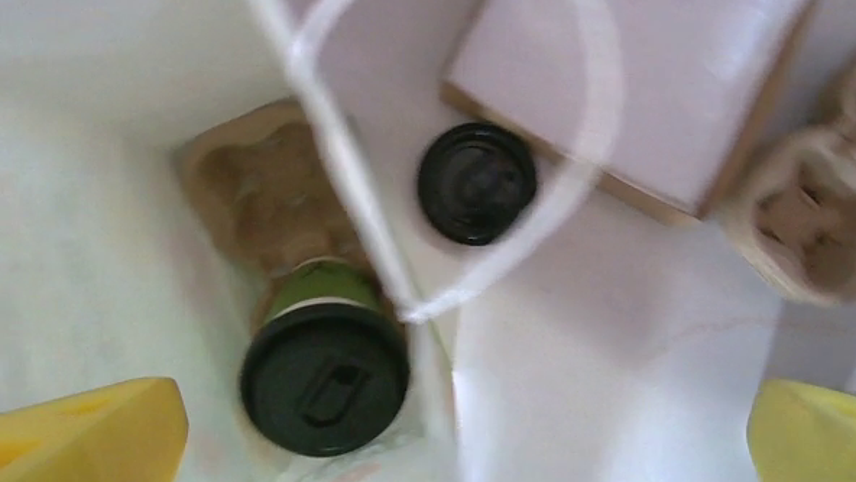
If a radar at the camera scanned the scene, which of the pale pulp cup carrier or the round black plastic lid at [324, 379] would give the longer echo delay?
the pale pulp cup carrier
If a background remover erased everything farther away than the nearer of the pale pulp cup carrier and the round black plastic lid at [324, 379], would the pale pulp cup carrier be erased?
yes
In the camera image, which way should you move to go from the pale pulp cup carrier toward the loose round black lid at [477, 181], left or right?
left
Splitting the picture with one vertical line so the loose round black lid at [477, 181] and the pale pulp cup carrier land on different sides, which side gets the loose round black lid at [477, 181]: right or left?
left
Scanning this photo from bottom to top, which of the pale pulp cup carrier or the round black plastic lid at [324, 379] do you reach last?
the pale pulp cup carrier
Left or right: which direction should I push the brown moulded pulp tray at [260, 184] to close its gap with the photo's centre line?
right
